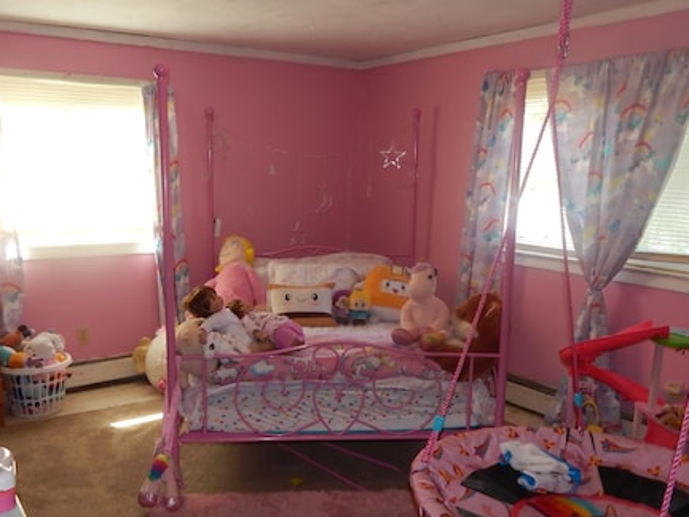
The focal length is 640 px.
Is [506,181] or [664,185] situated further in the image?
[506,181]

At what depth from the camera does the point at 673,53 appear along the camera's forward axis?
3.34m

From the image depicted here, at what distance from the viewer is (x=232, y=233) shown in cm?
483

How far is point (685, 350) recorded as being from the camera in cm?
280

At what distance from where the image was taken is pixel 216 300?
312 centimetres

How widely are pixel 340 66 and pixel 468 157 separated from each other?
1.40m

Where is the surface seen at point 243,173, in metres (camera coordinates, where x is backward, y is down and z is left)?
(-4.83, -0.64, 0.77)

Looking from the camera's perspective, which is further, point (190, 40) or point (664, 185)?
point (190, 40)

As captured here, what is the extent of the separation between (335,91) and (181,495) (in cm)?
350

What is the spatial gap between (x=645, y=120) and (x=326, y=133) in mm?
2480

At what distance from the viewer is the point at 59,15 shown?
142 inches

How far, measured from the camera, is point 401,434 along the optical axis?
2.82 metres

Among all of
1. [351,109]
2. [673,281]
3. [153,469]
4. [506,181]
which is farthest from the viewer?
[351,109]

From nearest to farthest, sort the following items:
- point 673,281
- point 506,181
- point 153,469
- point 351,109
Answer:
point 153,469
point 673,281
point 506,181
point 351,109

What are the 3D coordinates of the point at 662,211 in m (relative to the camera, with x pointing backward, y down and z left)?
(-3.54, -0.24, -1.68)

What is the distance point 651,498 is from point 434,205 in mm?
2830

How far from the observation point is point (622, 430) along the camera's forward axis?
361cm

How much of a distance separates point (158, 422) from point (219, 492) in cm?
96

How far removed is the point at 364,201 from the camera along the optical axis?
17.5 ft

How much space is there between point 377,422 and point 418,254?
2.25 meters

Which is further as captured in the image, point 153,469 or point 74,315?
point 74,315

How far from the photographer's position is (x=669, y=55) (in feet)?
11.0

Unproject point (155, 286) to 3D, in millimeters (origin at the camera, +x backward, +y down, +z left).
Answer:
(-4493, 200, 1352)
